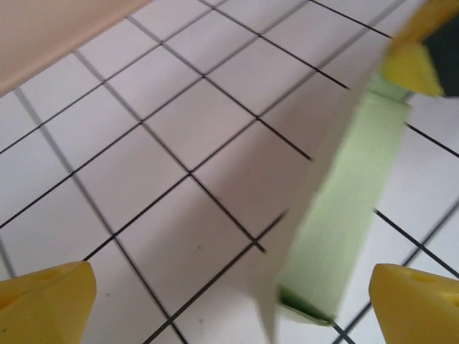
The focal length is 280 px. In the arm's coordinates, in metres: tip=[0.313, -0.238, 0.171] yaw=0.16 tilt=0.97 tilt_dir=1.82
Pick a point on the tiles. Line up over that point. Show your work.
Tiles: at (179, 122)
Going straight down, the gripper lands at: (255, 307)
Error right in the picture ≈ -0.082 m
Error up in the picture ≈ 0.202 m
Picture right, in the arm's axes = (cos(yaw), sin(yaw)) = (cos(0.16), sin(0.16)) = (0.987, 0.159)
Picture up, in the arm's axes = (-sin(yaw), cos(yaw)) = (-0.159, 0.987)
Move = error right * picture right + error up * picture up = -0.082 * (0.987, 0.159) + 0.202 * (-0.159, 0.987) = (-0.113, 0.186) m
New position = tip + move = (0.313, -0.238) + (-0.113, 0.186) = (0.200, -0.052) m
Length of the move = sqrt((-0.113)^2 + 0.186^2) = 0.218 m
Lined up before the move (within 0.02 m)? 0.218 >= 0.02, so no
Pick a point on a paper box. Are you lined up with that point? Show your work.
Paper box: at (344, 215)
Going straight down, the gripper lands at: (255, 307)
Error right in the picture ≈ 0.057 m
Error up in the picture ≈ 0.042 m
Picture right, in the arm's axes = (cos(yaw), sin(yaw)) = (cos(0.16), sin(0.16)) = (0.987, 0.159)
Picture up, in the arm's axes = (-sin(yaw), cos(yaw)) = (-0.159, 0.987)
Move = error right * picture right + error up * picture up = 0.057 * (0.987, 0.159) + 0.042 * (-0.159, 0.987) = (0.050, 0.051) m
New position = tip + move = (0.313, -0.238) + (0.050, 0.051) = (0.363, -0.187) m
Length of the move = sqrt(0.050^2 + 0.051^2) = 0.071 m
Lined up (within 0.02 m)? 0.071 >= 0.02, so no
